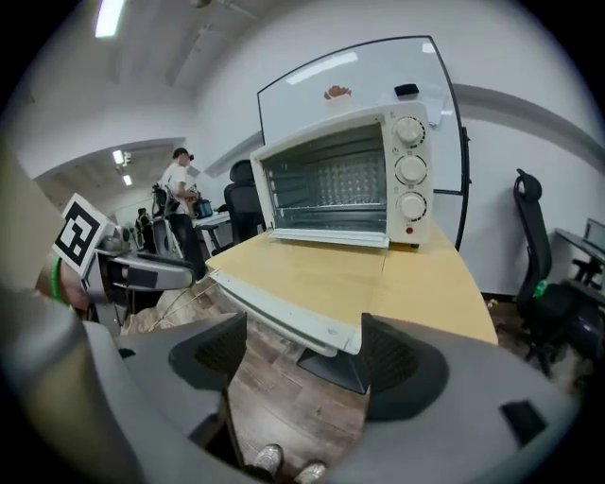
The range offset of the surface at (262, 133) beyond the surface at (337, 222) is 54.0 cm.
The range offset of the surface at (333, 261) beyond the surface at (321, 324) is 12.5 cm.
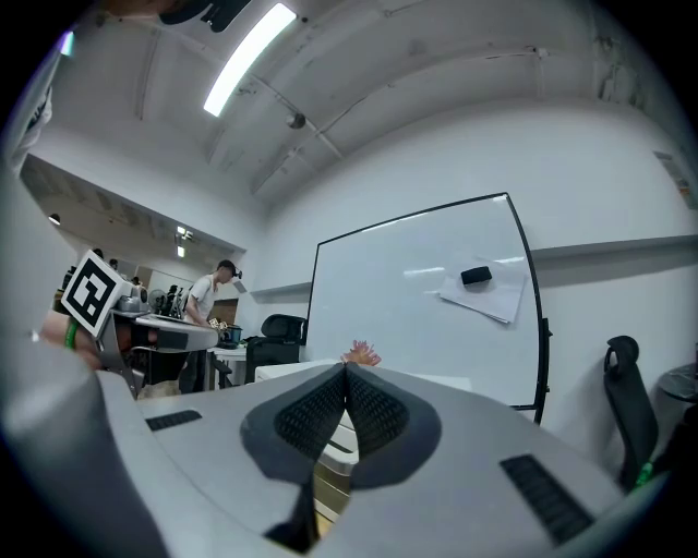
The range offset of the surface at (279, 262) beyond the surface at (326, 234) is 40.9 cm.
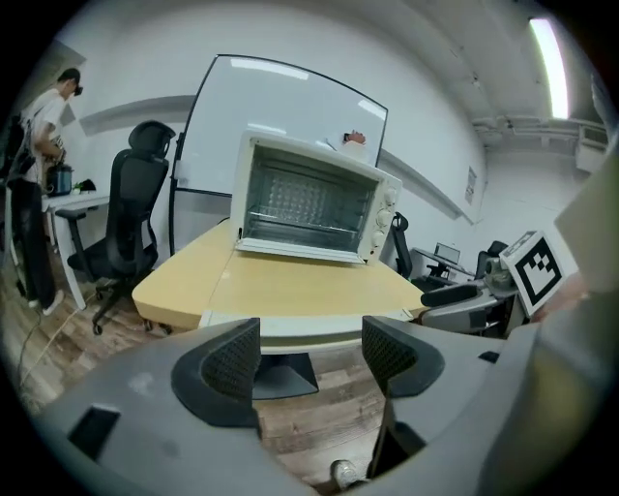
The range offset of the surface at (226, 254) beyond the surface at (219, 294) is 11.8 cm.
